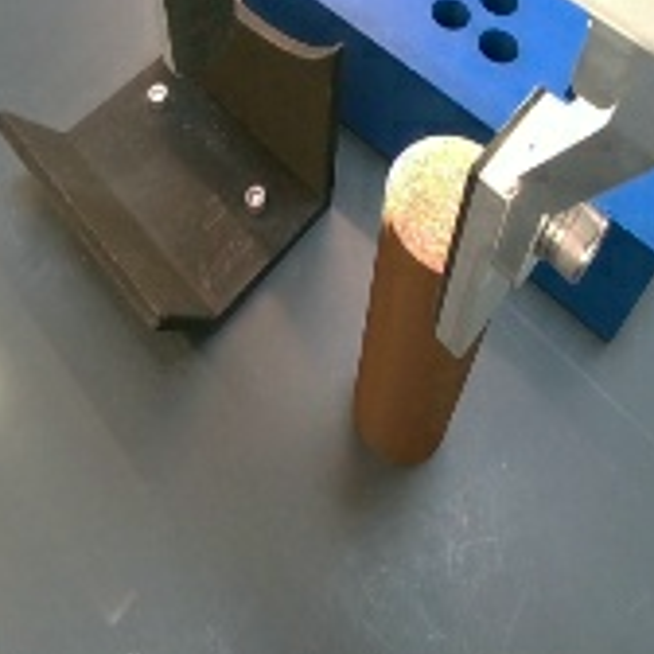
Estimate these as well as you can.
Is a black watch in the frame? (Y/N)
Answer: N
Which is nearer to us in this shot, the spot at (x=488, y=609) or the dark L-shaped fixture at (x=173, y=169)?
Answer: The spot at (x=488, y=609) is closest.
